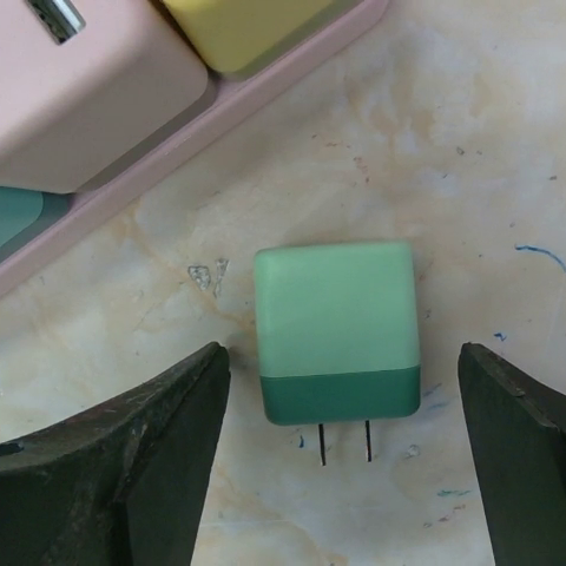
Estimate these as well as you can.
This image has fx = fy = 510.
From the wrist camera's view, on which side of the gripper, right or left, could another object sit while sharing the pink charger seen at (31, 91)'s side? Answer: left
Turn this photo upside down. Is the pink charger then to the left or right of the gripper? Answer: right
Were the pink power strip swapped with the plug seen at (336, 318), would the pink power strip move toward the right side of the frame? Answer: yes
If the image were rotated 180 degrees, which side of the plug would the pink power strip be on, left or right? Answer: right
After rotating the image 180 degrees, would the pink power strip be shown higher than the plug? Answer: no
